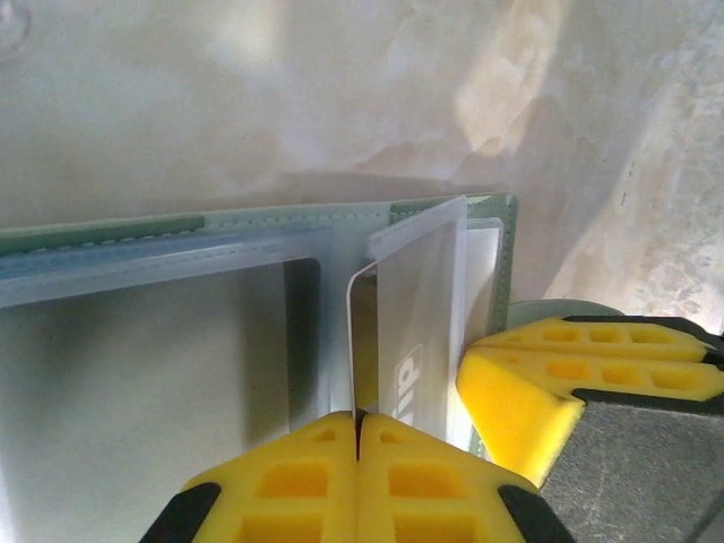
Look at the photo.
Of the spot at column 157, row 328 and the spot at column 407, row 51, the one sitting further away is the spot at column 407, row 51.
Relative to the camera, the spot at column 177, row 308 sits at a depth of 8 cm.
The estimated depth of the spot at column 453, row 52 from the camera is 11 cm.
The distance from the camera to the spot at column 138, row 65 is 7 cm.
